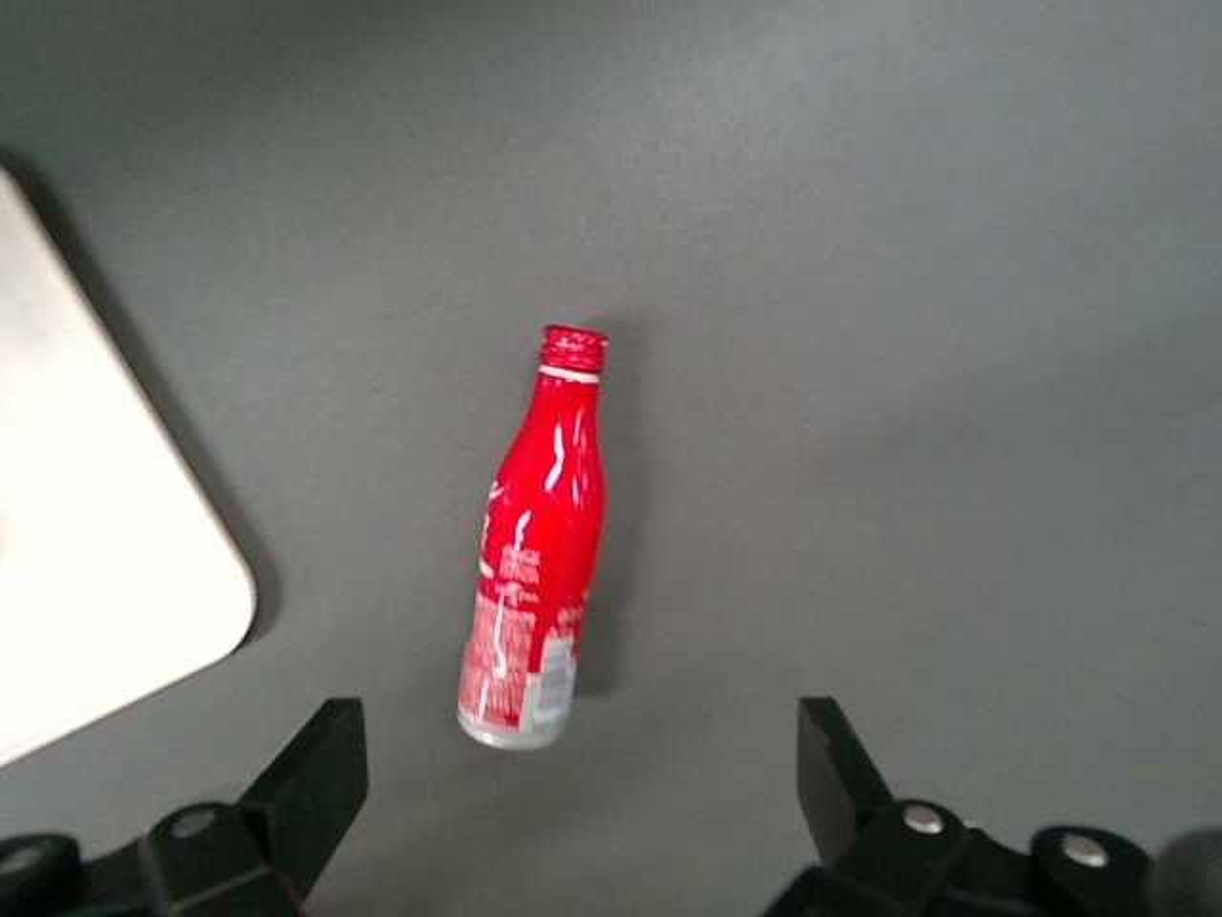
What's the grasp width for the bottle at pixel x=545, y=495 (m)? About 0.047 m across.
